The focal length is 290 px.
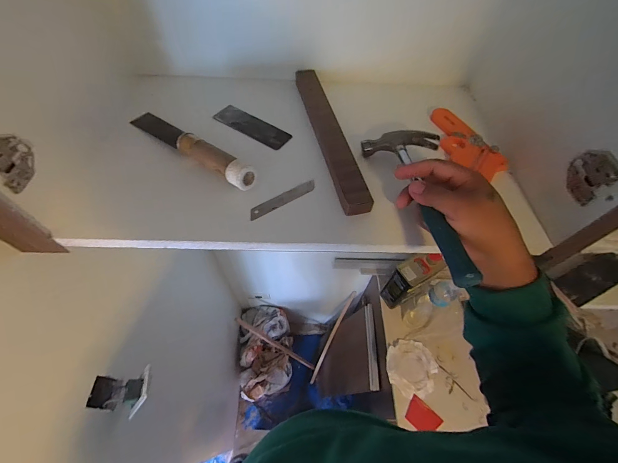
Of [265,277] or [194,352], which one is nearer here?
[194,352]

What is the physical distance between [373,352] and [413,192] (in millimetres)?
1036

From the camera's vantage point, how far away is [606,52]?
265 millimetres

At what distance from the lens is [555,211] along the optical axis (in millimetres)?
348

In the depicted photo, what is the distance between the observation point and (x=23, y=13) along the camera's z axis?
1.111ft

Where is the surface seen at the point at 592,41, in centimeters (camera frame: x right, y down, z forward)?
(29.0, -19.4, 29.4)

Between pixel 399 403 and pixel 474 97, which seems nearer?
pixel 474 97

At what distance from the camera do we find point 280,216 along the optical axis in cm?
48.3

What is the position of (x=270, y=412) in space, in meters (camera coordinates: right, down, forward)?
(-0.223, 1.057, 1.675)

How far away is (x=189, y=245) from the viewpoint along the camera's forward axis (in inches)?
13.81

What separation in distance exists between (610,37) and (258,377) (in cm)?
166.5

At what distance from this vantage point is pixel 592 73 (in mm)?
276

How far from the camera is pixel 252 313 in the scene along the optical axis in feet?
5.538

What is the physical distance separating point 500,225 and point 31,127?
0.560 m

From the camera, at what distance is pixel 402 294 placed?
3.286 feet

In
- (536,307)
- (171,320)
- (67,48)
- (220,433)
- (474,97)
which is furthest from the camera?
(220,433)

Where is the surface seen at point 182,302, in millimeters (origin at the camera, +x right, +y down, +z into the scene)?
(-427, 239, 970)

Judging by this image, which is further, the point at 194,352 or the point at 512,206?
the point at 194,352

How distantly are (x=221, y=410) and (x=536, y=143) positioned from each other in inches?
55.29

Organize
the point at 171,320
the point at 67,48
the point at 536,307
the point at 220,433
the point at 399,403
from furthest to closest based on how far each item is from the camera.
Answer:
the point at 220,433, the point at 399,403, the point at 171,320, the point at 67,48, the point at 536,307

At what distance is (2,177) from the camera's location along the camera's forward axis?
0.286 metres

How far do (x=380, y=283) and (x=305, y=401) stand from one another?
103.0cm

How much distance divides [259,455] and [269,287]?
3.756 feet
